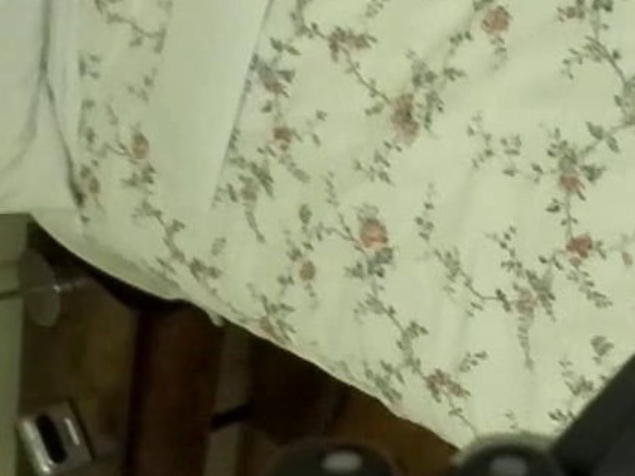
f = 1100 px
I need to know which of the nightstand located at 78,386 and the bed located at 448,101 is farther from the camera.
The nightstand
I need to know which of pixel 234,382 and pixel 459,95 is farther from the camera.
Pixel 234,382
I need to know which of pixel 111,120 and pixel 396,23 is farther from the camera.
Pixel 111,120
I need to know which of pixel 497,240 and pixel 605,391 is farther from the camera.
Pixel 497,240
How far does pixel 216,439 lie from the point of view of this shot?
Approximately 2.55 meters
